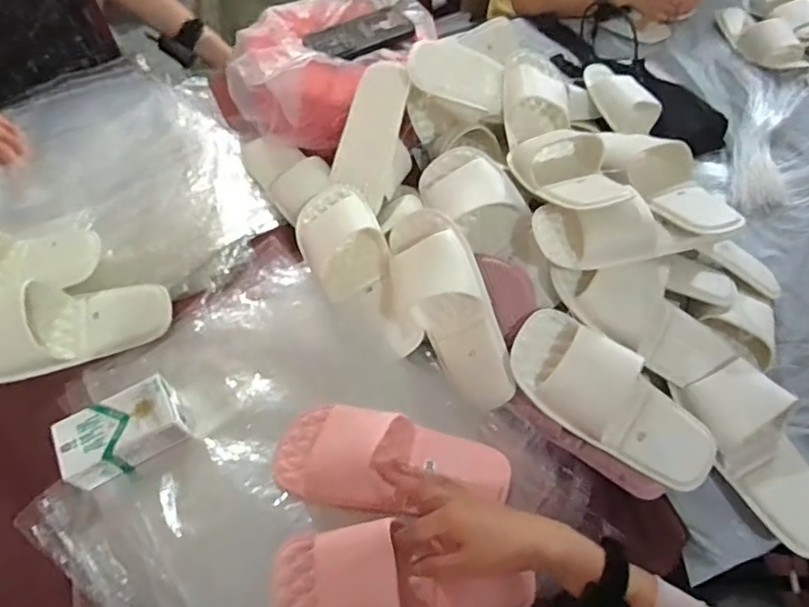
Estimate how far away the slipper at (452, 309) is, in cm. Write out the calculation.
Opposite edges: (419, 209), (487, 410)
Real size across the view: about 24.5 cm
Apparent size = sqrt((487 - 419)^2 + (410 - 209)^2) = 212 px
Focal length: about 560 px
Distance from the camera = focal length * real size / apparent size = 560 * 24.5 / 212 = 64.7 cm
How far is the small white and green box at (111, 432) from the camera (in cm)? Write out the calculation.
Opposite edges: (57, 462), (178, 403)
Real size across the view: about 13.7 cm
Apparent size = sqrt((178 - 57)^2 + (462 - 403)^2) = 135 px
Distance from the camera = focal length * real size / apparent size = 560 * 13.7 / 135 = 56.8 cm
